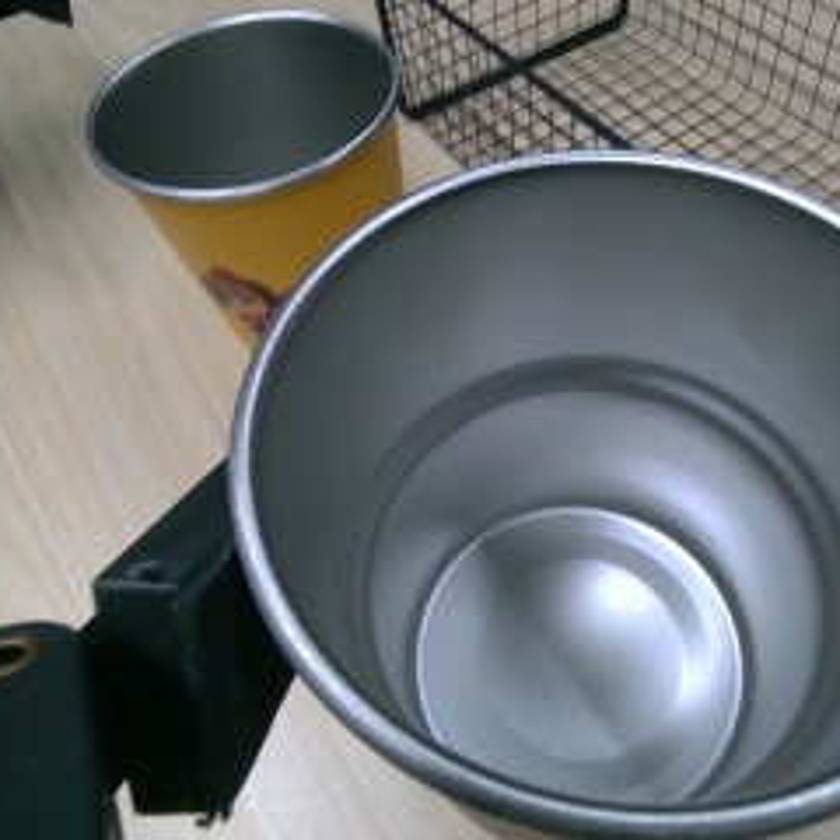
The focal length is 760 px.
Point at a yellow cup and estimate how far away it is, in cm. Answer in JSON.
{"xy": [246, 159], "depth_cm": 25.8}
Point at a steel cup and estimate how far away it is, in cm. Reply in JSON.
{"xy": [628, 509], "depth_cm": 12.5}
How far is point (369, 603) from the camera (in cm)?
9.7
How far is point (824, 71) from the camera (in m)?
0.385
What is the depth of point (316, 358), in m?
0.082
